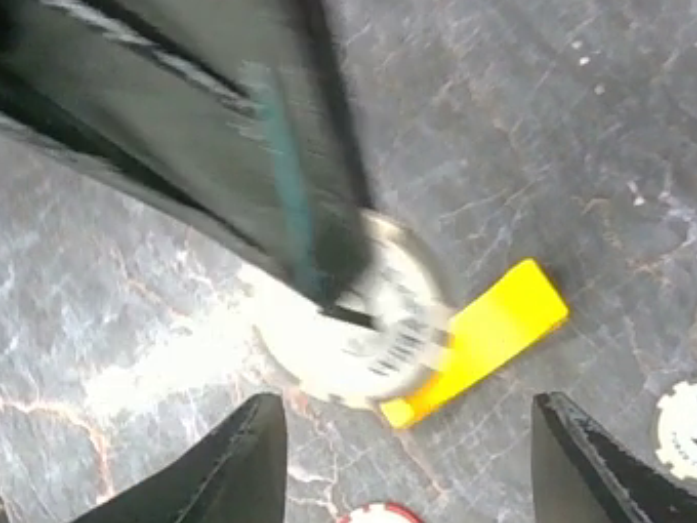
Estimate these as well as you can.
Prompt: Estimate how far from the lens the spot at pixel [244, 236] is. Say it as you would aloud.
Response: sixteen centimetres

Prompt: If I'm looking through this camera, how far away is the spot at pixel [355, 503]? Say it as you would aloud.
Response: thirty-four centimetres

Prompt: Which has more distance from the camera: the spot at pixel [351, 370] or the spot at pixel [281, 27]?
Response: the spot at pixel [351, 370]

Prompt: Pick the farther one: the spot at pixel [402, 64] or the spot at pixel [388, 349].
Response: the spot at pixel [402, 64]

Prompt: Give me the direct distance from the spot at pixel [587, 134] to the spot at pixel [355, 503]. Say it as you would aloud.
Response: seventeen centimetres

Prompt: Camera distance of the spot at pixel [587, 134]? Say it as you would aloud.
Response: thirty-four centimetres

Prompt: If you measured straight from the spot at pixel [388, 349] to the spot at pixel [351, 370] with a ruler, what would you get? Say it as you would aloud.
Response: one centimetre

